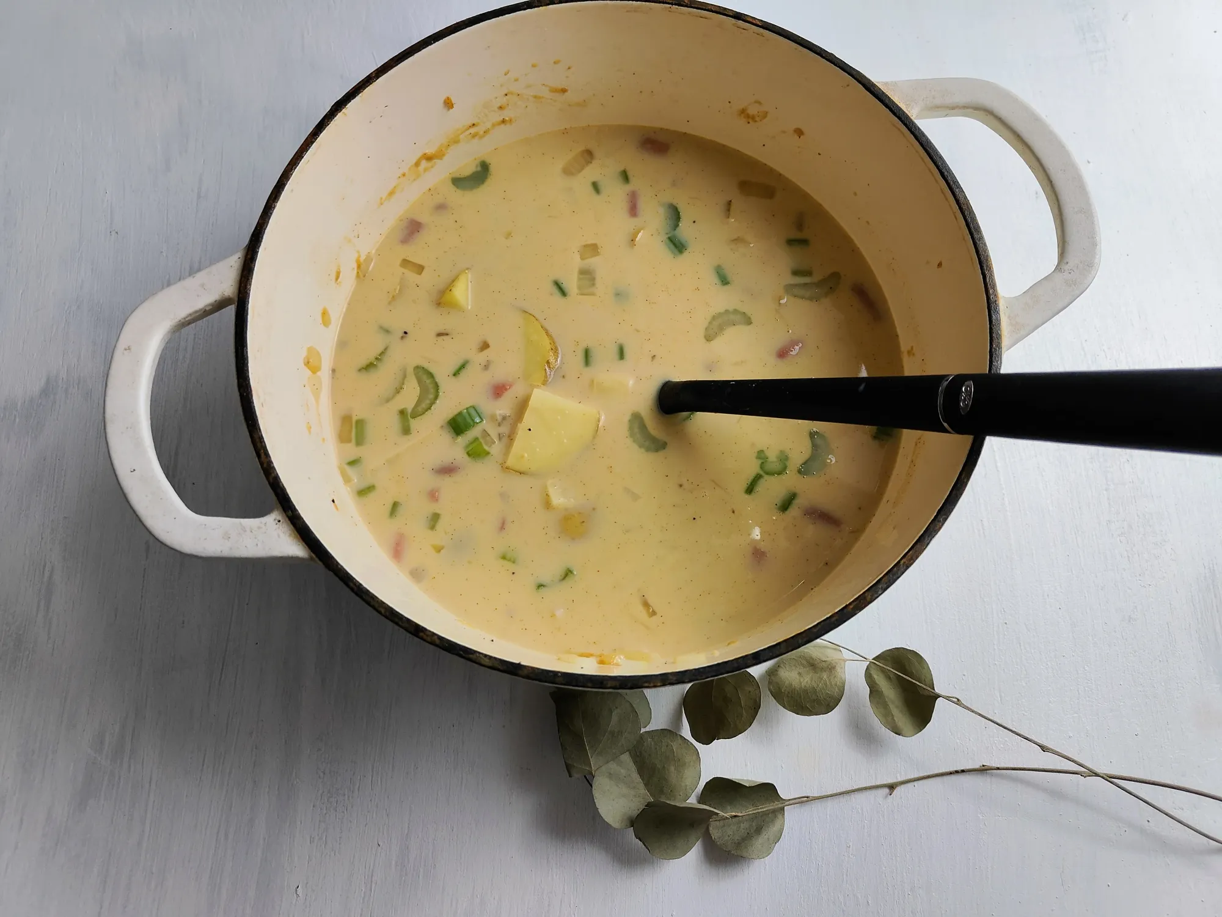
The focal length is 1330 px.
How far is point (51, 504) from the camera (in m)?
0.544
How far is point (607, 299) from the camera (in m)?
0.541
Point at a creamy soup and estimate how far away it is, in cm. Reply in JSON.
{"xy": [575, 380], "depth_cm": 53.0}
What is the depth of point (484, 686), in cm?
53.2
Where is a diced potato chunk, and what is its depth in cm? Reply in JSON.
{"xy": [550, 433], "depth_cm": 51.8}
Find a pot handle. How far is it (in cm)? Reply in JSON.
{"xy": [139, 428], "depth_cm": 44.5}
